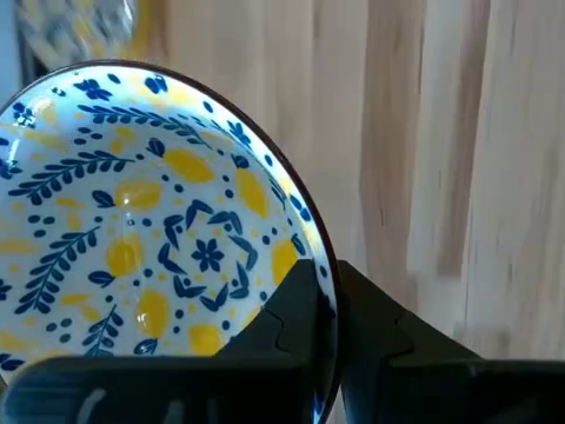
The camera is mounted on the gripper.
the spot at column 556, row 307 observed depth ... 29.1 cm
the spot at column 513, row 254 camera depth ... 29.5 cm
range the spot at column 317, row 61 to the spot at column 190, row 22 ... 12.4 cm
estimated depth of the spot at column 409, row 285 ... 32.4 cm
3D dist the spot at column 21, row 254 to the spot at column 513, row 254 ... 32.0 cm
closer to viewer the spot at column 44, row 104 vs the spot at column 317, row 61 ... The spot at column 44, row 104
